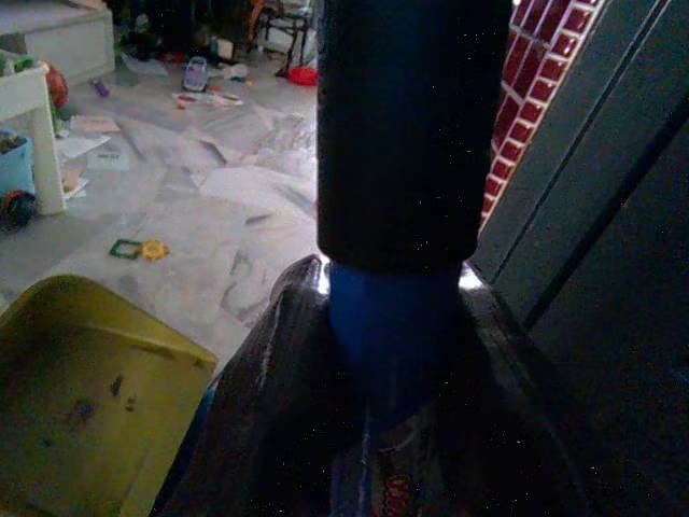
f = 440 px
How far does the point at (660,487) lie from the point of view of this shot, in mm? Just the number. 428
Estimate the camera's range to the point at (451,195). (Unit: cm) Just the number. 5.7
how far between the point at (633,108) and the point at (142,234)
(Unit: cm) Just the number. 124.3
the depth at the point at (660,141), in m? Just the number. 0.366
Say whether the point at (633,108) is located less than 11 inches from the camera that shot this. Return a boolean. false
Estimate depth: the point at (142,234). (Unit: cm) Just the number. 128.4
